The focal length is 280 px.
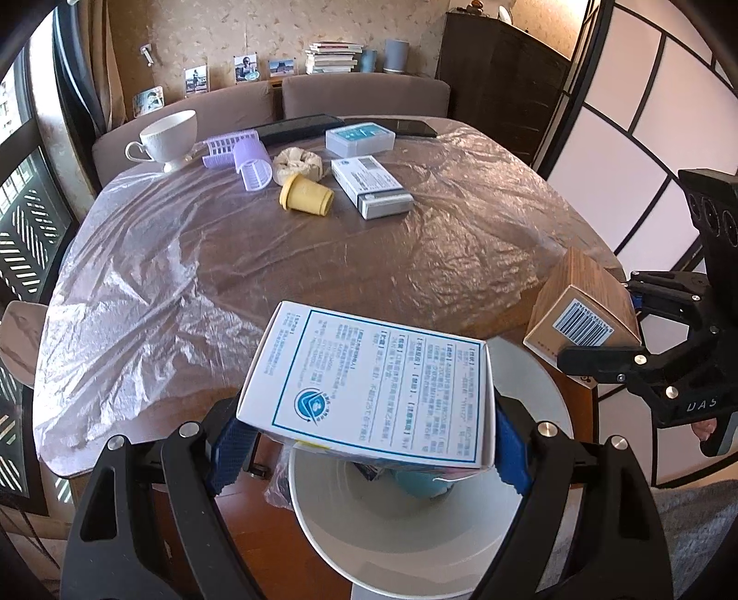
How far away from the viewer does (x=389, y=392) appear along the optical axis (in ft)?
0.264

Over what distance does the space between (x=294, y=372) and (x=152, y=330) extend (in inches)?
6.28

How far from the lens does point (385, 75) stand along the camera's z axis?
1129 mm

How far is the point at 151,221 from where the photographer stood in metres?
0.235

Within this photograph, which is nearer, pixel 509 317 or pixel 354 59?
pixel 509 317

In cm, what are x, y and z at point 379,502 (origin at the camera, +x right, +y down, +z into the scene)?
(1.9, 27.5, 31.7)

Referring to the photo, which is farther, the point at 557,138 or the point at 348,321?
the point at 557,138

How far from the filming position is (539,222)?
28.7cm

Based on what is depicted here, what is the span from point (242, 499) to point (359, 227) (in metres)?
0.421

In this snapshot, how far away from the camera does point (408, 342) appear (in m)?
0.091

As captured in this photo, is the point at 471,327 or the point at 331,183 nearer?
the point at 471,327

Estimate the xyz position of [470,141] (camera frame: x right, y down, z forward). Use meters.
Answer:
(0.181, -0.278, 0.412)

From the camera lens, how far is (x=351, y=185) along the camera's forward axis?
0.256 m

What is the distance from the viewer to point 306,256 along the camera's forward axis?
0.718 ft

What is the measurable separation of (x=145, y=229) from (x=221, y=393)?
8.30 inches

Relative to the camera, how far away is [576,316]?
0.382ft

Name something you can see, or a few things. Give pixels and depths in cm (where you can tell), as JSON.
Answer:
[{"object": "yellow cup", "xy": [304, 199], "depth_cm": 23.2}, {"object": "clear-lidded box", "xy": [360, 138]}, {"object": "open white trash bin", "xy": [544, 401]}, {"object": "teacup", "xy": [166, 138], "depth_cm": 24.4}, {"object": "grey-white box", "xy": [372, 184], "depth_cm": 25.9}, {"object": "plastic-covered round table", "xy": [277, 259], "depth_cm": 21.5}]

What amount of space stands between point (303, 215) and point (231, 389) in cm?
16.5
